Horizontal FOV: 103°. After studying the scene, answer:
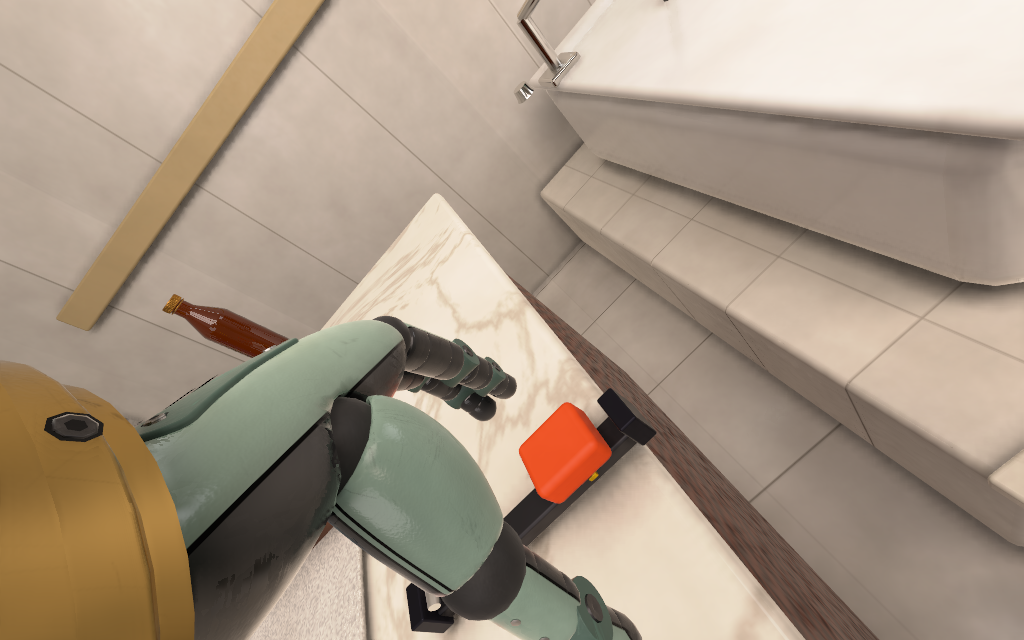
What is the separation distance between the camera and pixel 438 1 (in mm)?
1469

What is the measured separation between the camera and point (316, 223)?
1691mm

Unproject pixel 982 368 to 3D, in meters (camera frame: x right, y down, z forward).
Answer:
(0.749, 0.077, 0.659)

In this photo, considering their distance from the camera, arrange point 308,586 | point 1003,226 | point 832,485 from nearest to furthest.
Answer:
point 308,586
point 1003,226
point 832,485

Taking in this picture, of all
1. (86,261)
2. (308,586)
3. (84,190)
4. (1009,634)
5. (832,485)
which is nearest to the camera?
(308,586)

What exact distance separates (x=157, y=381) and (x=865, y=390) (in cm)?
240.7

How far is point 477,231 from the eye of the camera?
194.7 centimetres

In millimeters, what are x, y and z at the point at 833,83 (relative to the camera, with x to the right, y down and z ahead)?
(463, -340, 595)

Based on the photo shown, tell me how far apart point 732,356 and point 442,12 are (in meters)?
1.56

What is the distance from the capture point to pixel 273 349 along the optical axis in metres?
0.08

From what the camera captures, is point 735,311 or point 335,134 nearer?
point 735,311

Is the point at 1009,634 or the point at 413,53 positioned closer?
the point at 1009,634

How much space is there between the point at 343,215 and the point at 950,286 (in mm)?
1809

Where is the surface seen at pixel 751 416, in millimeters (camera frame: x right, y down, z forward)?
(698, 281, 1206)

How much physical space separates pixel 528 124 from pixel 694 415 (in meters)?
1.34

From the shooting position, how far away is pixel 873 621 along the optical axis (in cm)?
85.7

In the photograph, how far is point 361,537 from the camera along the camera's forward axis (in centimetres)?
7.2

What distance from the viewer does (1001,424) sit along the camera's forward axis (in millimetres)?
616

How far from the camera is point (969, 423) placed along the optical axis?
63.9 cm

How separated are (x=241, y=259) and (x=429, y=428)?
192.9 centimetres

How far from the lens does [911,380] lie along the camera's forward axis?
71.0 centimetres

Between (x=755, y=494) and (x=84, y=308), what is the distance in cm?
231.3

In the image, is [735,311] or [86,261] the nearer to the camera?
[735,311]
